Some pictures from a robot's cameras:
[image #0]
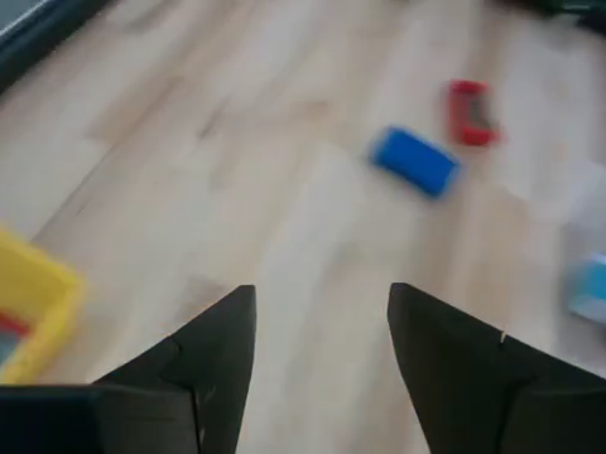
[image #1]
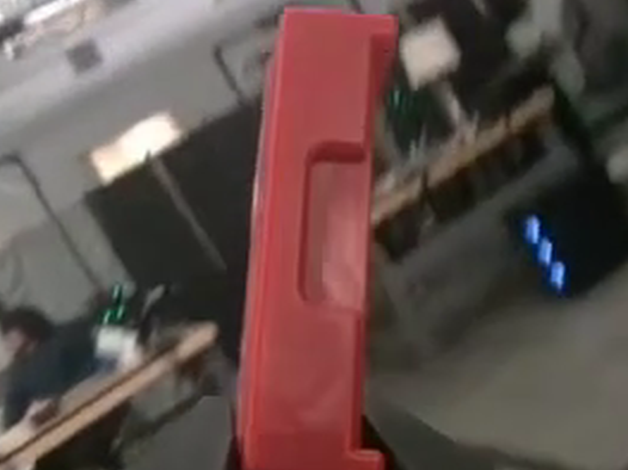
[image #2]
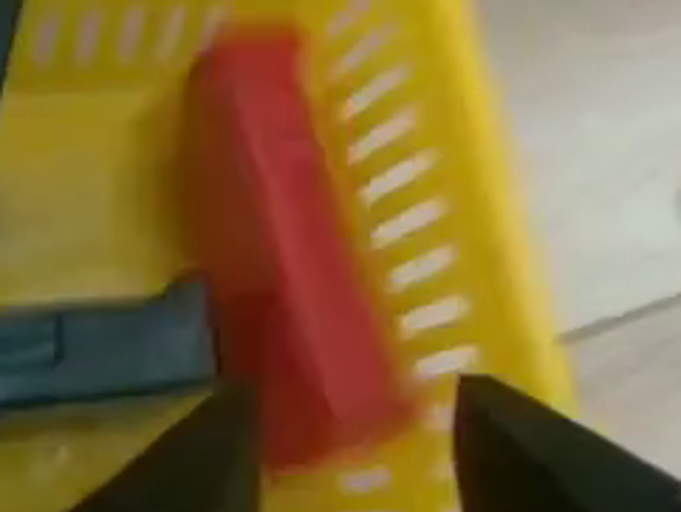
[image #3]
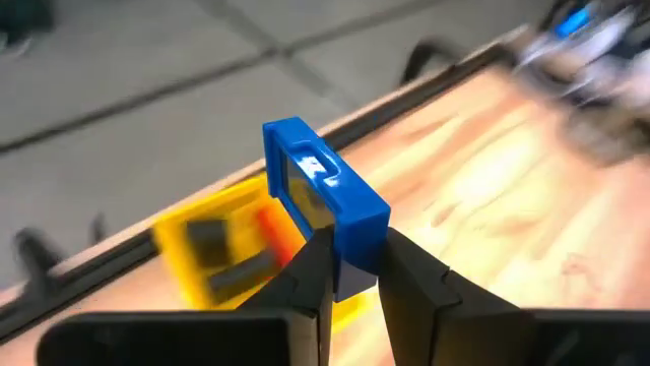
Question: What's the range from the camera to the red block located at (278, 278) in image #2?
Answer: 12.9 centimeters

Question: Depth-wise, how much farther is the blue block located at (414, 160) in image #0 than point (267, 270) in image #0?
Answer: 5.1 centimeters

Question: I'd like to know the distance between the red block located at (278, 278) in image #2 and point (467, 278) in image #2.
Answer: 2.6 centimeters

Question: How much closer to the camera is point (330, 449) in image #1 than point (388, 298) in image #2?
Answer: 5.0 centimeters

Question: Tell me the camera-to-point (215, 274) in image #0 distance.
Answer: 26.2 centimeters

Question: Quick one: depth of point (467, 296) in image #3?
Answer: 6.2 centimeters

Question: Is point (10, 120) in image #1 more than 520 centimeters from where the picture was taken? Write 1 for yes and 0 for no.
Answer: 0

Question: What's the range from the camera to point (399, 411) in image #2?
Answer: 12.8 centimeters

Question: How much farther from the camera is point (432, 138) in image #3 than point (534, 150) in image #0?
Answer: 8.8 centimeters

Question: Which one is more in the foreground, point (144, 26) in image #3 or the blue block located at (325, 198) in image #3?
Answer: The blue block located at (325, 198) in image #3

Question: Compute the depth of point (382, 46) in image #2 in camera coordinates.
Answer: 13.2 centimeters

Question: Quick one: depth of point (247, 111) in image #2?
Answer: 13.3 centimeters

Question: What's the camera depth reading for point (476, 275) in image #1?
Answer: 409.9 centimeters

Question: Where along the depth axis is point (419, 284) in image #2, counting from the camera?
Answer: 12.8 centimeters

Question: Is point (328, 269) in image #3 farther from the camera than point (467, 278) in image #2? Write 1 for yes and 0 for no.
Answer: 0

